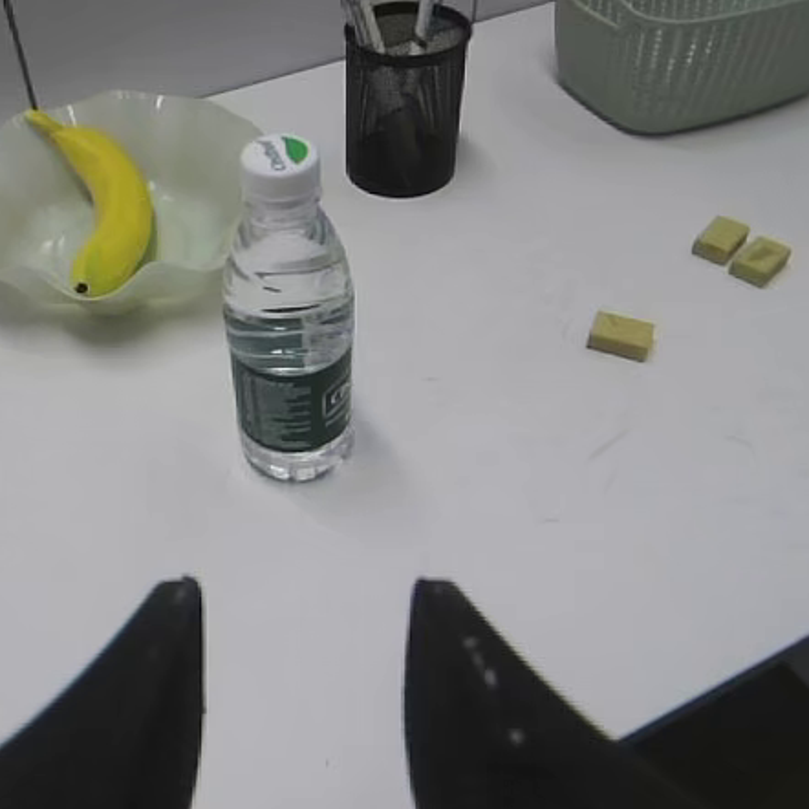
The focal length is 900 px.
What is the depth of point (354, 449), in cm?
46.6
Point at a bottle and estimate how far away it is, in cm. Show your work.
Location: (288, 279)
Edge pixels: (224, 308), (352, 308)
Size in pixels = 352 − 224 = 128 px
Physical size ≈ 5.5 cm
Depth = focal length × physical size ÷ size in pixels = 900 × 5.5 ÷ 128 = 38.7 cm
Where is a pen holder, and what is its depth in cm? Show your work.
Location: (401, 92)
Edge pixels: (346, 99), (460, 99)
Size in pixels = 460 − 346 = 114 px
Physical size ≈ 7.4 cm
Depth = focal length × physical size ÷ size in pixels = 900 × 7.4 ÷ 114 = 58.4 cm
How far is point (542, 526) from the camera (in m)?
0.428
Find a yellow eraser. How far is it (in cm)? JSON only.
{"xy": [621, 335], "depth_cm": 49.9}
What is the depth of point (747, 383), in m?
0.485
